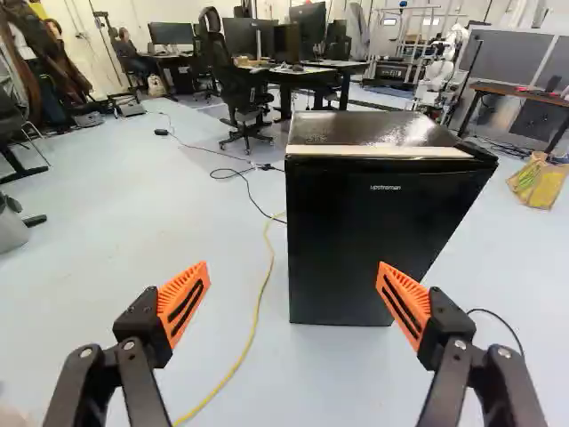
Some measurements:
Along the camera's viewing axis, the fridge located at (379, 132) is 0.58 m out.
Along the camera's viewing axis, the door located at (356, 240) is 0.60 m out.
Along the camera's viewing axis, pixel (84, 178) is 2.02 m out.
